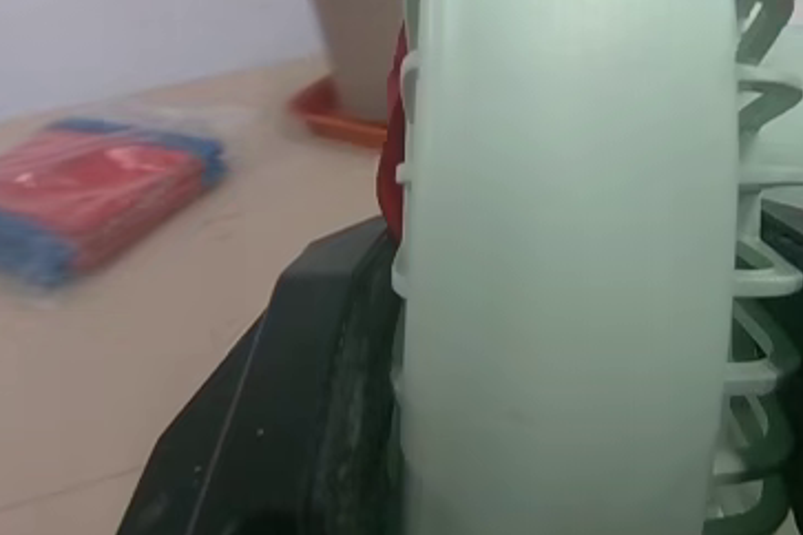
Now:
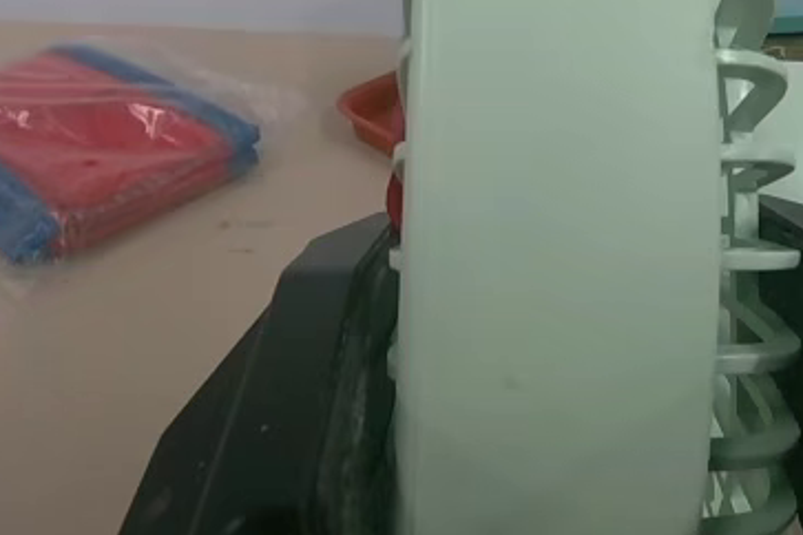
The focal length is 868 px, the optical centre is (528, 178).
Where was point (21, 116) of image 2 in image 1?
[25, 177]
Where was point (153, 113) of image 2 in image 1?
[127, 151]
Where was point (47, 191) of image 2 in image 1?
[55, 226]
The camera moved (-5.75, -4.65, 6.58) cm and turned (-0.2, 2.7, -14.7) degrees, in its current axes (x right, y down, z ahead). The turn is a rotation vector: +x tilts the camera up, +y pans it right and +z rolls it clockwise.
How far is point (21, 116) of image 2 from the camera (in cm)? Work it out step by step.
Match in image 1: (25, 177)
Lens distortion: small
Corrected for the turn = (25, 177) rotated by (0.2, -2.7, 14.7) degrees = (-13, 37)
Parallax in y = 37 − 116 = -79 px
Pixels from centre = 37 − 178 = -141 px
Depth = (focal length × move down − pixels from centre × move ahead) ÷ parallax = (868 × (-4.65) − (-141) × 6.58) ÷ (-79) = (-4036.2 − (-927.78)) ÷ (-79) = -3108.42 ÷ (-79) = 39.3 cm
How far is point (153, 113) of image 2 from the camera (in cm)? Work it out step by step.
Match in image 1: (127, 151)
Lens distortion: small
Corrected for the turn = (127, 151) rotated by (0.2, -2.7, 14.7) degrees = (98, 39)
Parallax in y = 39 − 113 = -74 px
Pixels from centre = 39 − 178 = -139 px
Depth = (focal length × move down − pixels from centre × move ahead) ÷ parallax = (868 × (-4.65) − (-139) × 6.58) ÷ (-74) = (-4036.2 − (-914.62)) ÷ (-74) = -3121.58 ÷ (-74) = 42.2 cm
